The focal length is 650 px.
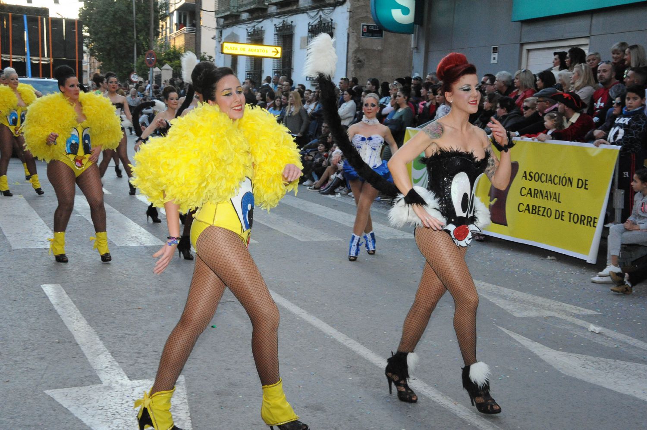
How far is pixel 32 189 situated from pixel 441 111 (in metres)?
7.70

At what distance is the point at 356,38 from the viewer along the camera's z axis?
75.9 feet

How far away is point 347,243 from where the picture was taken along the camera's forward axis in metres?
8.84

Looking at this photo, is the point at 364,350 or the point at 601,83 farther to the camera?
the point at 601,83

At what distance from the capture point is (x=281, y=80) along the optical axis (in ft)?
71.6

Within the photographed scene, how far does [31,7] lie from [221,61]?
53.3 feet

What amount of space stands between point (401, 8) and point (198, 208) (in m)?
16.6

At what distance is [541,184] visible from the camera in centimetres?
865

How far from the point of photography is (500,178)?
4.06 metres

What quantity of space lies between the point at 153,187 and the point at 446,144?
171 cm

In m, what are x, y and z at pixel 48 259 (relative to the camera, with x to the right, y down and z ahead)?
(-3.02, 0.49, 7.13)

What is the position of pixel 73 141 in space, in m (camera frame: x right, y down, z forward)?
(-2.63, -0.77, 6.83)

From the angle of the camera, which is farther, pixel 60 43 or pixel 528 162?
pixel 60 43

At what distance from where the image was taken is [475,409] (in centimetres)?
386

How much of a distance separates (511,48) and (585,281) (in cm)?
965

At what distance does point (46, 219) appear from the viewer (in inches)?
367

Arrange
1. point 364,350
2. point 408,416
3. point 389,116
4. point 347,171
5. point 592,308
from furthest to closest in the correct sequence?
1. point 389,116
2. point 347,171
3. point 592,308
4. point 364,350
5. point 408,416

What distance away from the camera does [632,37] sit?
40.6ft

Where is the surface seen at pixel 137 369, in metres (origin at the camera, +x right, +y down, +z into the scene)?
(-1.22, 1.01, 4.25)

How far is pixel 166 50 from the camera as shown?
48219 millimetres

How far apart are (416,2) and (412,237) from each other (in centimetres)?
1148

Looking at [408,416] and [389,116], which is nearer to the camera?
[408,416]

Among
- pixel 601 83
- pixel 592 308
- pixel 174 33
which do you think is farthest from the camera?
pixel 174 33
